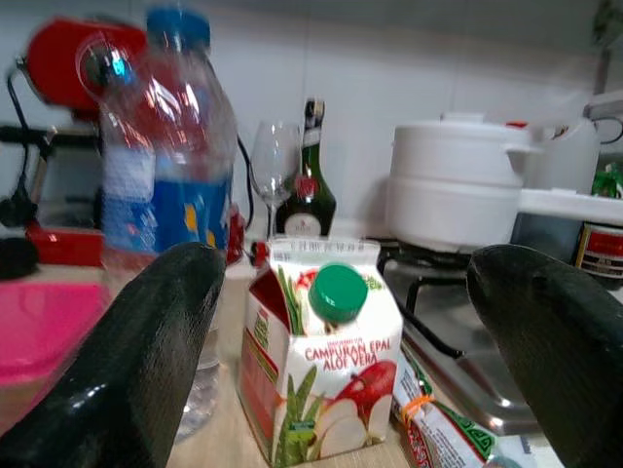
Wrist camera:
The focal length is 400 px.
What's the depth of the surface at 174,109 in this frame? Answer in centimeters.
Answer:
It's about 17.4 centimeters away.
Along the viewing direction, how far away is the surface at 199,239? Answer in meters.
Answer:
About 0.181 meters from the camera.
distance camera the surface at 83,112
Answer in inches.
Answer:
About 18.5 inches from the camera.
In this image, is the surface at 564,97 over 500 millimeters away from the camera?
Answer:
Yes.
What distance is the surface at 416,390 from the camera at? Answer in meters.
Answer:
Roughly 0.219 meters from the viewpoint.
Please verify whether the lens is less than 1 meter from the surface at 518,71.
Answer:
Yes.
